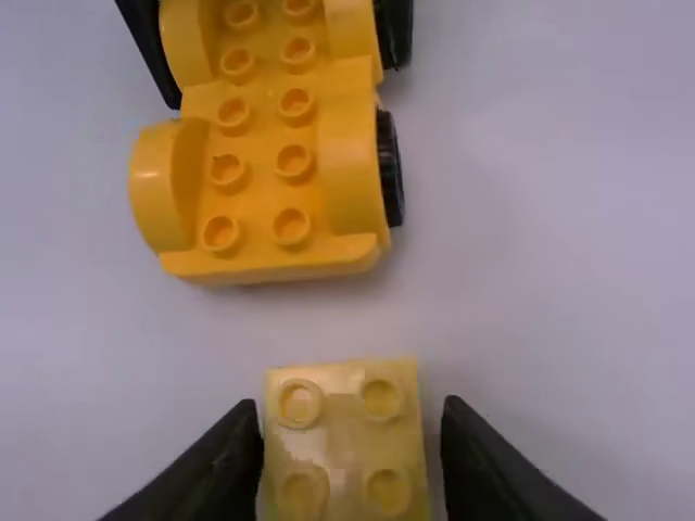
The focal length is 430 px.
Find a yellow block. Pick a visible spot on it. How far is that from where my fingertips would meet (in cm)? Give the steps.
Where the fingertips would meet: pixel (351, 421), depth ~ 9.5 cm
Yellow block: pixel (256, 189), depth ~ 10.2 cm
Forward = object depth - fingertip depth = 10.2 - 9.5 = 0.7 cm
Right of the fingertips ~ -2.3 cm
Down from the fingertips ~ -5.3 cm
Distance = sqrt(forward**2 + right**2 + down**2) = sqrt(0.7**2 + (-2.3)**2 + (-5.3)**2) = 5.8 cm
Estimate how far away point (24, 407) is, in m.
0.114
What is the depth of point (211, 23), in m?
0.116
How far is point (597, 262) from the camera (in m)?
0.110
